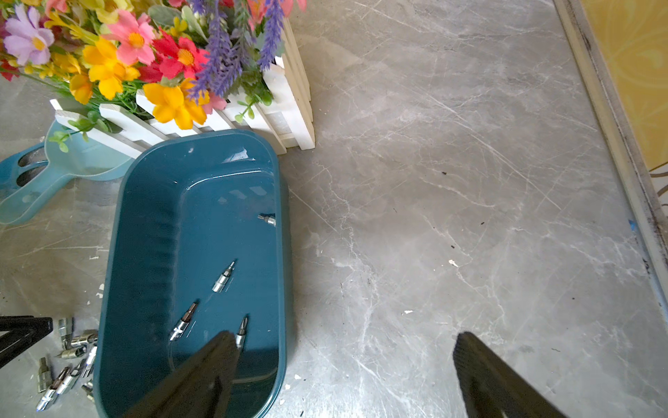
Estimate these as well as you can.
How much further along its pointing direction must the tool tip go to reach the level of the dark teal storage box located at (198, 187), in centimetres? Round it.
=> 21 cm forward.
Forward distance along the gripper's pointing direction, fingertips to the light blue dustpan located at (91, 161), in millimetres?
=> 252 mm in the pointing direction.
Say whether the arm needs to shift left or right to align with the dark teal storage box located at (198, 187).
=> Confirmed: left.
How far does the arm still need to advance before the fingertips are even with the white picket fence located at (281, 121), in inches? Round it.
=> I'd say 8 in.
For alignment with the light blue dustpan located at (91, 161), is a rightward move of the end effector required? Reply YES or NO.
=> NO
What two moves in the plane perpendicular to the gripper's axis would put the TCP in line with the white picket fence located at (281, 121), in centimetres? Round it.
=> Aligning the claw with the white picket fence located at (281, 121) in the gripper frame takes 7 cm to the left and 5 cm up.
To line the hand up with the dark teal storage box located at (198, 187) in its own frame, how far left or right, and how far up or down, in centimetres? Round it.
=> Move the gripper 18 cm to the left and 2 cm down.
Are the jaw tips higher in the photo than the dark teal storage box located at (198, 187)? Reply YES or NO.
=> NO.
